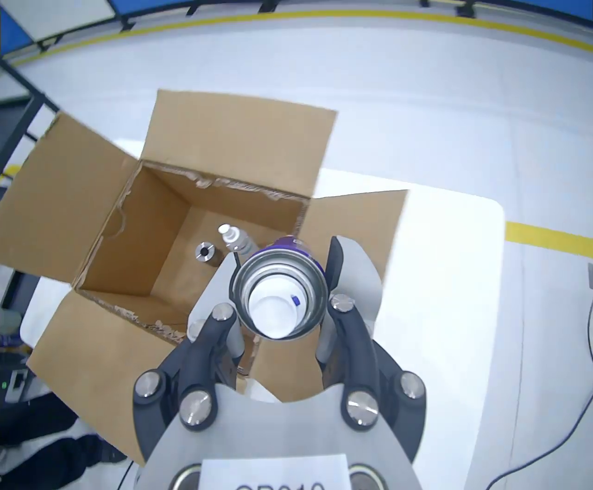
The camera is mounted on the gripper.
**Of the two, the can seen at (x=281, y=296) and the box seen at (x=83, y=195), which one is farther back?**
the box

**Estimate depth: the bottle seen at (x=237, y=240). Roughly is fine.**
15 inches

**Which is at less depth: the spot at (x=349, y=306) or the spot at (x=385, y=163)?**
the spot at (x=349, y=306)

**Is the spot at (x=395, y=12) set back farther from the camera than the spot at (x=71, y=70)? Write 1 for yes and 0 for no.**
0

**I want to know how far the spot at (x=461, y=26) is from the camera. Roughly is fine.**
56 inches

